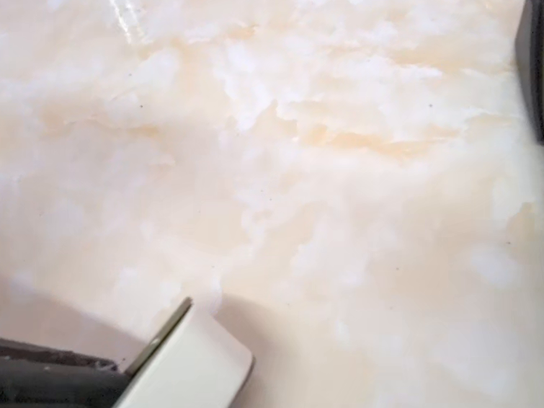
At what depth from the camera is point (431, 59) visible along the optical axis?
0.736 feet

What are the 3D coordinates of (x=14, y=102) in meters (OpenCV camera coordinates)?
(-0.137, -0.049, 0.263)

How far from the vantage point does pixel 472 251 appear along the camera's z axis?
0.164 meters

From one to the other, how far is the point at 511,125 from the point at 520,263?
0.059 m

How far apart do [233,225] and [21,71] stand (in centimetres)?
17.4

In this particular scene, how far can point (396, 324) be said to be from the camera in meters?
0.152

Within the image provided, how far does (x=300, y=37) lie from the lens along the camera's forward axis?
251mm

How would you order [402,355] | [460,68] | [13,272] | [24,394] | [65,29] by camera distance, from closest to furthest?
[24,394]
[402,355]
[13,272]
[460,68]
[65,29]

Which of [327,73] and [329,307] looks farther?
[327,73]

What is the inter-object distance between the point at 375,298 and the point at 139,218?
100 millimetres

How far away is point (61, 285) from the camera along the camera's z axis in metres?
0.185

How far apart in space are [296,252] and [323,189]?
0.093ft

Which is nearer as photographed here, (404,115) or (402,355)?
(402,355)

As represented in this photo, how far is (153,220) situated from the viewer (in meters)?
0.196

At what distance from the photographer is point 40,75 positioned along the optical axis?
27.5 centimetres

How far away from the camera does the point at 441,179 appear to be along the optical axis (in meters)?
0.184

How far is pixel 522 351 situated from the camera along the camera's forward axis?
14.0cm

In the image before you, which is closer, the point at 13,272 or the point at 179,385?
the point at 179,385

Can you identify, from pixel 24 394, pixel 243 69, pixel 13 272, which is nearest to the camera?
pixel 24 394

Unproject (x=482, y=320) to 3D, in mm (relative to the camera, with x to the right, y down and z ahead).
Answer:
(65, 34, 148)

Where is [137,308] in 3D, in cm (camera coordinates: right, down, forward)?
(-4.9, 3.6, 17.2)

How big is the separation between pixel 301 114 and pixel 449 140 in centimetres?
6.2

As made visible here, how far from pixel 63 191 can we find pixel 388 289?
0.481 feet
